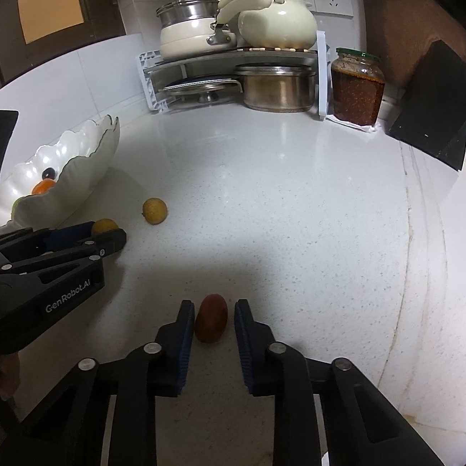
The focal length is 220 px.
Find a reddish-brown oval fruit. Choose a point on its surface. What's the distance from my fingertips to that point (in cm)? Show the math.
Where the fingertips would meet: at (215, 307), depth: about 12.9 cm
Reddish-brown oval fruit: at (211, 318), depth: about 11.6 cm
Forward = object depth - fingertip depth = 11.6 - 12.9 = -1.3 cm
Right of the fingertips: about -0.3 cm
Down from the fingertips: about 0.3 cm
Total distance = sqrt(forward^2 + right^2 + down^2) = sqrt((-1.3)^2 + (-0.3)^2 + 0.3^2) = 1.4 cm
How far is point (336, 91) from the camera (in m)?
0.269
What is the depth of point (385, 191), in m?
0.177
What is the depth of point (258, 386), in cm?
6.3
